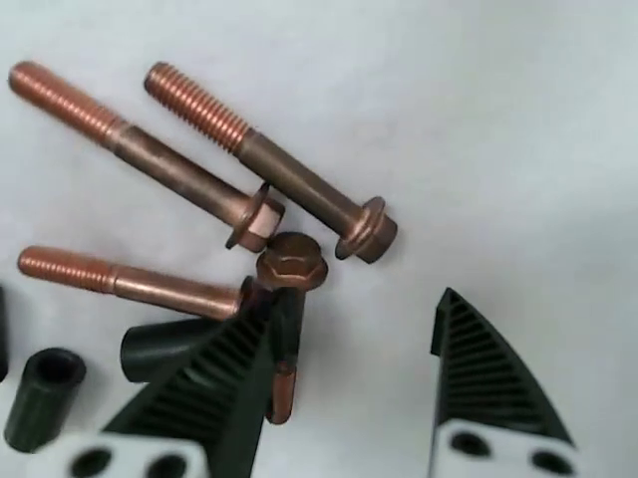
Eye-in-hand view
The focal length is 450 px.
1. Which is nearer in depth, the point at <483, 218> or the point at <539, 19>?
point at <539, 19>
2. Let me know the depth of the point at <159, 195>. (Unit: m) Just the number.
0.135
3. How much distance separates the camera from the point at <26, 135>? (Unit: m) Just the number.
0.128
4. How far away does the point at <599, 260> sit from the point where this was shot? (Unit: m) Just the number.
0.143
